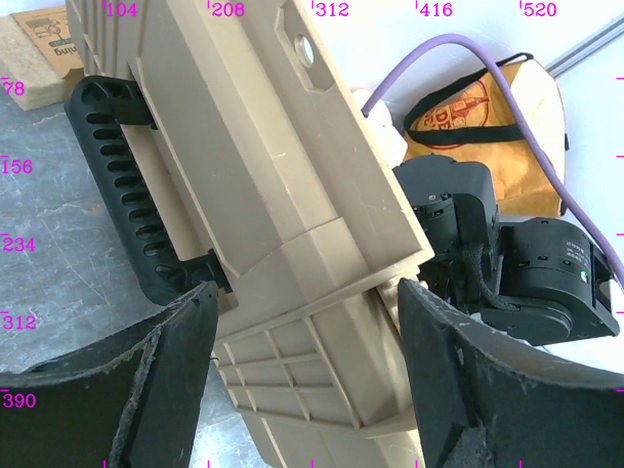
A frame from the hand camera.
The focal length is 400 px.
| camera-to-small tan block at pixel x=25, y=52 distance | 477 millimetres |
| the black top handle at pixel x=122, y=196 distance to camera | 213 millimetres |
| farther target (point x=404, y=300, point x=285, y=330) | point x=285, y=330 |
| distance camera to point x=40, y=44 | 488 millimetres |
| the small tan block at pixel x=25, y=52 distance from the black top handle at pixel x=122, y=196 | 408 millimetres |
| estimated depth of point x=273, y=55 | 182 millimetres |
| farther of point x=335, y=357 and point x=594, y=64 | point x=594, y=64 |
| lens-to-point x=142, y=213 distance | 221 millimetres |
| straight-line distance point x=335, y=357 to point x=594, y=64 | 964 millimetres |
